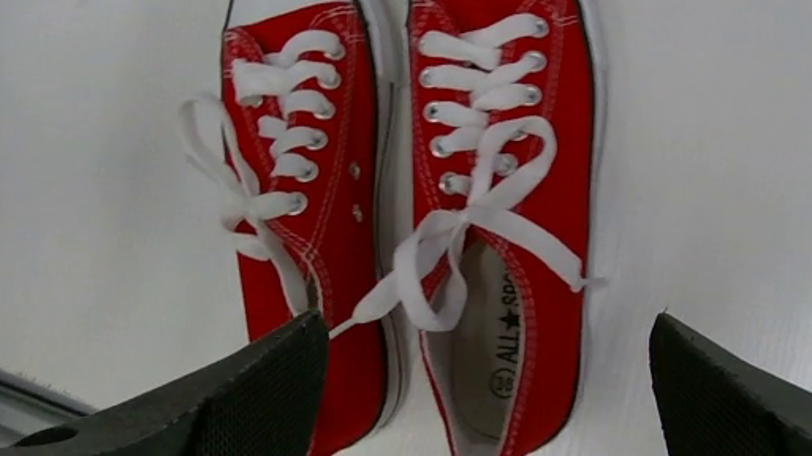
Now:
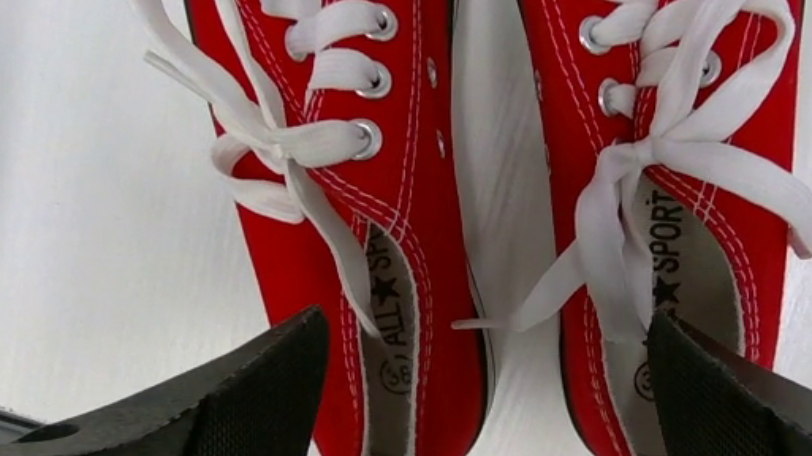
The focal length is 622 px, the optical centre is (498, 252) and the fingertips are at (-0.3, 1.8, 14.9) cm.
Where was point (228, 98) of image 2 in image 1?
[226, 181]
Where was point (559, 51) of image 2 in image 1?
[418, 155]
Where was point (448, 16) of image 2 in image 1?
[373, 138]
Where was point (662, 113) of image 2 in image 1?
[473, 191]
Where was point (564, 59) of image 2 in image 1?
[420, 160]
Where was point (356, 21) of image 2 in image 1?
[301, 138]
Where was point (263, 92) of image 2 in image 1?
[245, 177]
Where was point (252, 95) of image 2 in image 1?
[239, 178]
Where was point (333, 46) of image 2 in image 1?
[286, 152]
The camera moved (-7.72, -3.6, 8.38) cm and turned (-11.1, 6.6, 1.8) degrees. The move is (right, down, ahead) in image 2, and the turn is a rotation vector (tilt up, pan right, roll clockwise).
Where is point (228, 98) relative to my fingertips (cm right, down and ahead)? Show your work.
In image 1: (226, 181)
Lens distortion: small
Without the rotation = (226, 181) rotated by (11.1, -6.6, -1.8) degrees = (117, 57)
Shift in x = 117 - 228 = -111 px
Pixels from centre = 117 - 498 = -381 px
Depth = (focal length × move right - pixels from centre × move ahead) / shift = (622 × (-7.72) - (-381) × 8.38) / (-111) = (-4801.84 - (-3192.78)) / (-111) = -1609.06 / (-111) = 14.5 cm
Right of the camera = (x - centre x) × depth / focal length = (228 - 498) × 14.5 / 622 = -6.3 cm
Down from the camera = (y - centre y) × depth / focal length = (98 - 252) × 14.5 / 622 = -3.6 cm
From the fingertips = (right, down, depth) - fingertips = (-6.3, -3.6, 14.5) - (-0.3, 1.8, 14.9) = (-6.0, -5.4, -0.4) cm
Between the fingers? no
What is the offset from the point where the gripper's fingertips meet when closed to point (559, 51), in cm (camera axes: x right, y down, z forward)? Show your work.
In image 1: (418, 155)
Lens distortion: small
Without the rotation = (418, 155) rotated by (11.1, -6.6, -1.8) degrees = (332, 26)
Shift in x = 332 - 559 = -227 px
Pixels from centre = 332 - 498 = -166 px
Depth = (focal length × move right - pixels from centre × move ahead) / shift = (622 × (-7.72) - (-166) × 8.38) / (-227) = (-4801.84 - (-1391.08)) / (-227) = -3410.76 / (-227) = 15.0 cm
Right of the camera = (x - centre x) × depth / focal length = (559 - 498) × 15.0 / 622 = 1.5 cm
Down from the camera = (y - centre y) × depth / focal length = (51 - 252) × 15.0 / 622 = -4.8 cm
From the fingertips = (right, down, depth) - fingertips = (1.5, -4.8, 15.0) - (-0.3, 1.8, 14.9) = (1.8, -6.6, 0.1) cm
Between the fingers? no
